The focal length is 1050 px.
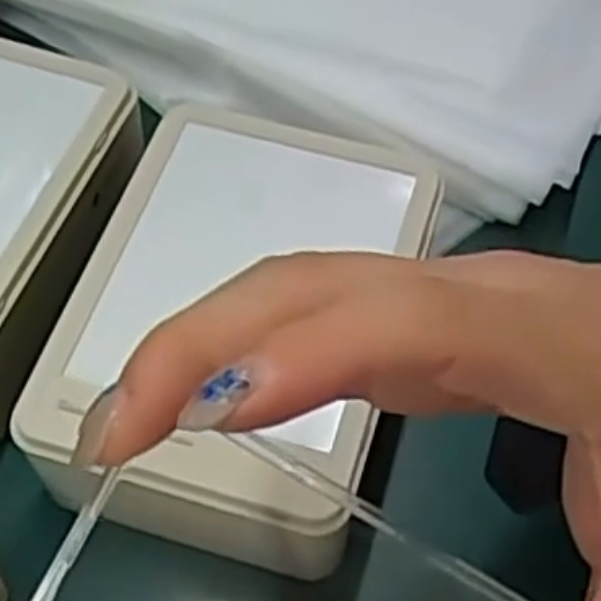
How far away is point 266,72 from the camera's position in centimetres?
42.1

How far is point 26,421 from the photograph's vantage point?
0.307m

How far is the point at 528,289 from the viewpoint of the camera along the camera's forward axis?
0.657ft

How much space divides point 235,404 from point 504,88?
29.9 centimetres

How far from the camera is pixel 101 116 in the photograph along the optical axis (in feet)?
1.198

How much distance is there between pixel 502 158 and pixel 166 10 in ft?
0.496

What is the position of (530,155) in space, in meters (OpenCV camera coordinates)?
(0.089, -0.056, 0.404)

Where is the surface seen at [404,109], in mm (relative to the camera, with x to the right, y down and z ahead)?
(41, -76, 412)

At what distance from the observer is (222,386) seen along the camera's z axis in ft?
0.523

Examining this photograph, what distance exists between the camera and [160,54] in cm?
44.5

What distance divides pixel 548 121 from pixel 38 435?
230 mm

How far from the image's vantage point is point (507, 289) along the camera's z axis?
0.198 meters

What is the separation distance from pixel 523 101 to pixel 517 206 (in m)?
0.046

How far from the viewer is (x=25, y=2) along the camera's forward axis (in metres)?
0.461

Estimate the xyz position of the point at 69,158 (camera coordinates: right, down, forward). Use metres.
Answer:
(-0.079, -0.049, 0.358)

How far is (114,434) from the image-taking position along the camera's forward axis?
18.1 centimetres
